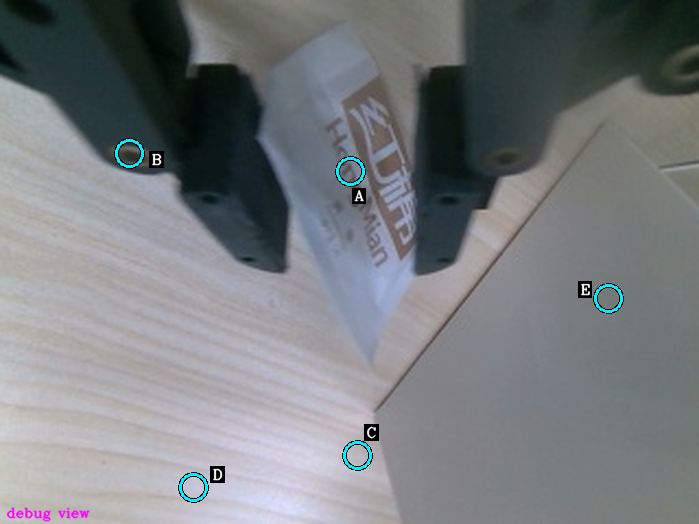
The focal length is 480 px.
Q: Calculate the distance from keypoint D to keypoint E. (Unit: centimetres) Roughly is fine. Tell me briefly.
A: roughly 16 centimeters
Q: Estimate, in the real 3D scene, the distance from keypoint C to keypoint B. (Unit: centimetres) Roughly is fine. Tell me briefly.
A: roughly 15 centimeters
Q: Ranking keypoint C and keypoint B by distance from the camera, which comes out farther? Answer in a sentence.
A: My answer is keypoint C.
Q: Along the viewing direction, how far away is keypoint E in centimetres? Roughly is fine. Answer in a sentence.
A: It's 11 centimeters away.
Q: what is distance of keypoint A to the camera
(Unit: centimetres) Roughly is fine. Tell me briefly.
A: Somewhere near 10 centimeters.
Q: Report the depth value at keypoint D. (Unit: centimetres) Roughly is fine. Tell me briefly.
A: 18 centimeters or so.
